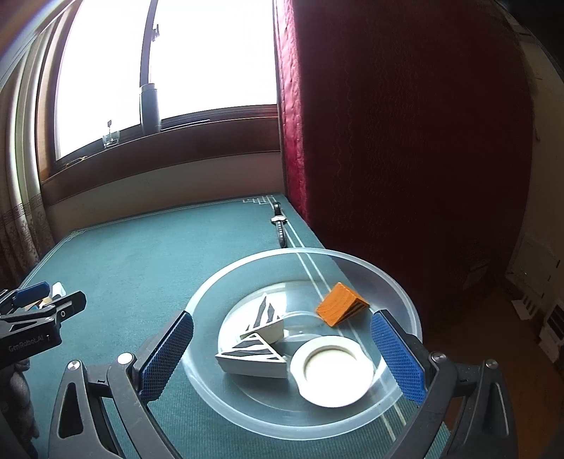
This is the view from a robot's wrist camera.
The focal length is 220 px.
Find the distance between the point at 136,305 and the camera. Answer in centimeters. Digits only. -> 24.1
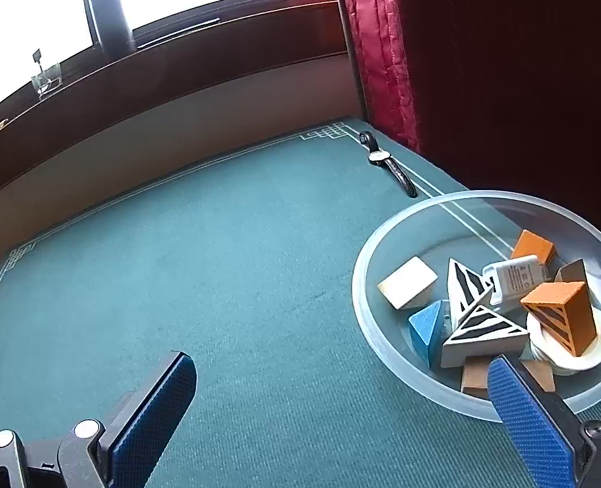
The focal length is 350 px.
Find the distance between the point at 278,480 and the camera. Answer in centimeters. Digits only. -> 17.4
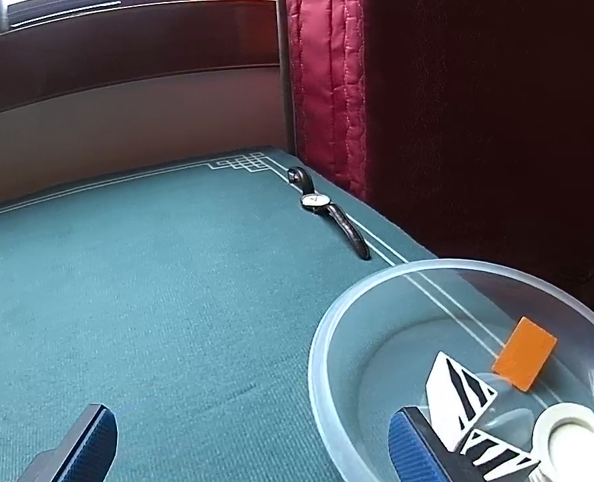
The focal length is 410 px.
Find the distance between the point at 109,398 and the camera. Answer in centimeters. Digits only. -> 20.8
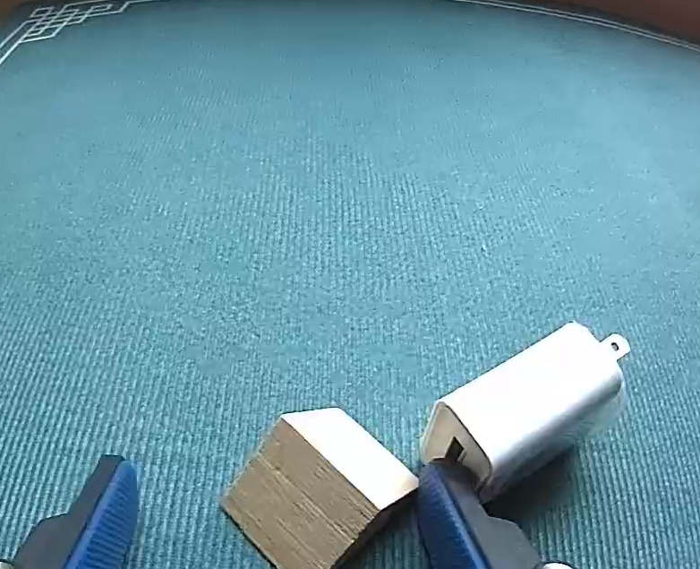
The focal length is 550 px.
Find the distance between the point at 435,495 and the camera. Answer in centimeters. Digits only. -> 10.3
